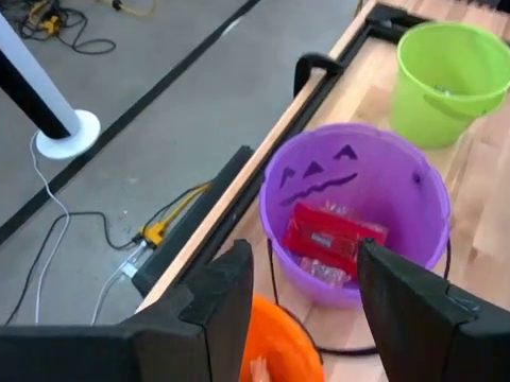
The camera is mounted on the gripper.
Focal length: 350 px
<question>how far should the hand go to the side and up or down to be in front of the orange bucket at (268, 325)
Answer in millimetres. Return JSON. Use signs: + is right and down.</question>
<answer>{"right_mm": -16, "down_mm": 143}</answer>
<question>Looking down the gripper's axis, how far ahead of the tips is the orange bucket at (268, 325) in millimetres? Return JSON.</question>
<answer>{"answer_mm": 134}</answer>
